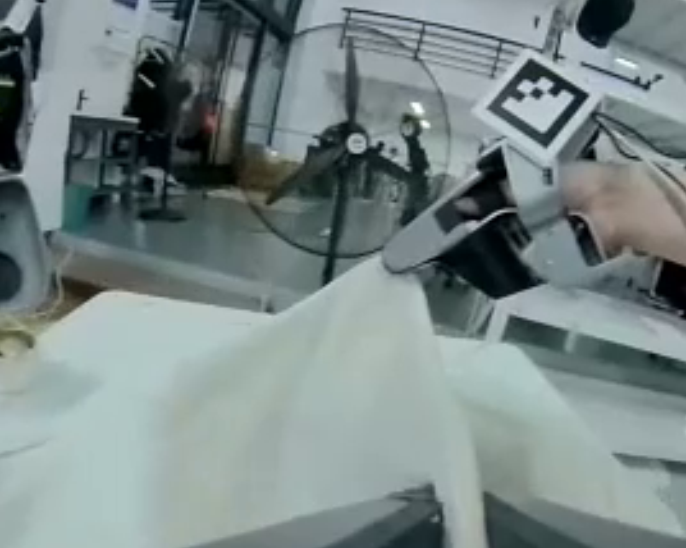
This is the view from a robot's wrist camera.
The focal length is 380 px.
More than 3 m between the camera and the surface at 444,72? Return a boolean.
True
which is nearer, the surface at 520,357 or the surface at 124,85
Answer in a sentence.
That would be the surface at 520,357.
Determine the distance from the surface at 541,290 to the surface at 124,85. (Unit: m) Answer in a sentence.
It's about 3.72 m.
